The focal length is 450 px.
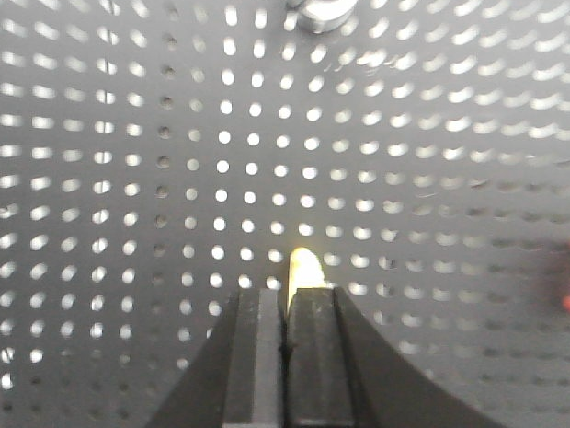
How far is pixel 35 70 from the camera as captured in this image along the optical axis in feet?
0.773

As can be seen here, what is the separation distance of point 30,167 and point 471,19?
9.61 inches

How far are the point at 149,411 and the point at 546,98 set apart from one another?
0.280 metres

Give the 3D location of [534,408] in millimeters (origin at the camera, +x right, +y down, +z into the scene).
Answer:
(149, 116, 276)

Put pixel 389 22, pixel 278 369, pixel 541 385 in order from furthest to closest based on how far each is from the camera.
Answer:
1. pixel 541 385
2. pixel 389 22
3. pixel 278 369

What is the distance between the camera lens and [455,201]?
0.834 ft

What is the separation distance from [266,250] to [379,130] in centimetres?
9.0

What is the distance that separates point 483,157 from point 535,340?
113 mm

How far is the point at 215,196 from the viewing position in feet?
0.811

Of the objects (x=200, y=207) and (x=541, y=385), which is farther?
(x=541, y=385)

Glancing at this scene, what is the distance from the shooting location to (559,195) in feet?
0.841

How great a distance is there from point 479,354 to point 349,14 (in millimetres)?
205

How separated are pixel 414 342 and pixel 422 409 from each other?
0.211 metres

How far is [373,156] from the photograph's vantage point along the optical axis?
249mm

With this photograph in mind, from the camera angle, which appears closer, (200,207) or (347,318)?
(347,318)

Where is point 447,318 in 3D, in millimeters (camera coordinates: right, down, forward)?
(93, 60, 264)

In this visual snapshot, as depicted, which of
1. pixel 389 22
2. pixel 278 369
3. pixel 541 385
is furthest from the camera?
pixel 541 385

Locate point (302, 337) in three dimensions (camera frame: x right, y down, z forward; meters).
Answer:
(0.003, 0.024, 0.091)

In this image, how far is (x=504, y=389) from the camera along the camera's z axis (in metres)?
0.274

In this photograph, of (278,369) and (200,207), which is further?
(200,207)

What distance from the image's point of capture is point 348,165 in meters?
0.249

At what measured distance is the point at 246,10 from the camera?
0.764 ft

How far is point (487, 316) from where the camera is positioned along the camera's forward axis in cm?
26.5
